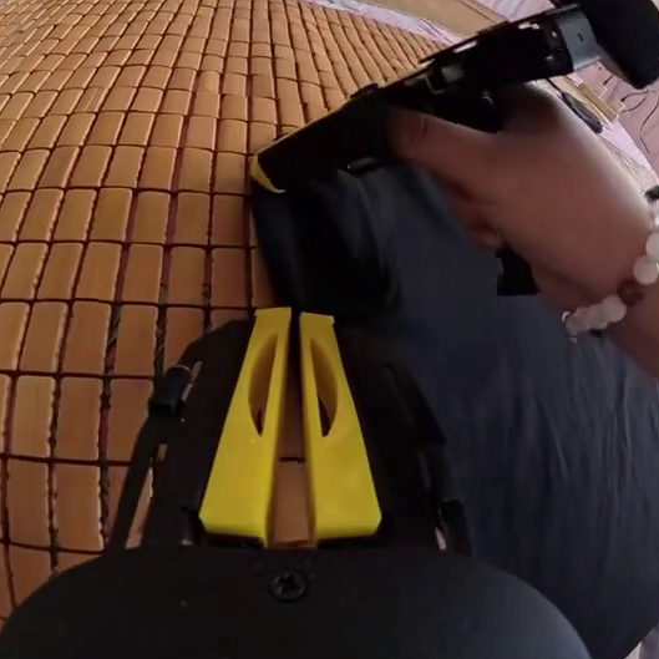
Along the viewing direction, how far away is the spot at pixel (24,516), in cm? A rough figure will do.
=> 12
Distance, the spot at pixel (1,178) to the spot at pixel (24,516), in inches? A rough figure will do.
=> 9
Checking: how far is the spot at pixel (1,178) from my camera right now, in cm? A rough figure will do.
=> 17
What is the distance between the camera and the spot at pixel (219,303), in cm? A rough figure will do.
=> 20
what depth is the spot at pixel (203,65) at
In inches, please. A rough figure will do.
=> 11
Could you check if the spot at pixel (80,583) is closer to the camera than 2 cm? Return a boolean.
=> False
